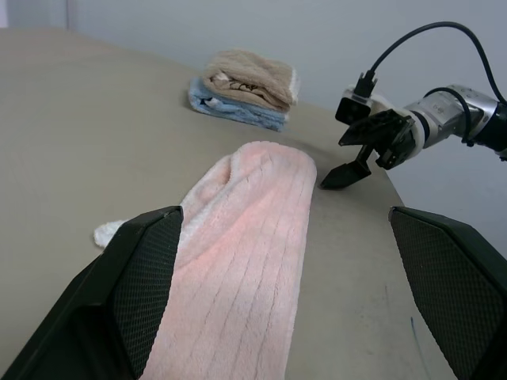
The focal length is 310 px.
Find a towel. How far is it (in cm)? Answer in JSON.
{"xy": [240, 75], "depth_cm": 42.8}
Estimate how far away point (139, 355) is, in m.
0.07
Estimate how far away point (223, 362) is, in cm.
16.2
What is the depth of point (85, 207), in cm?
23.4
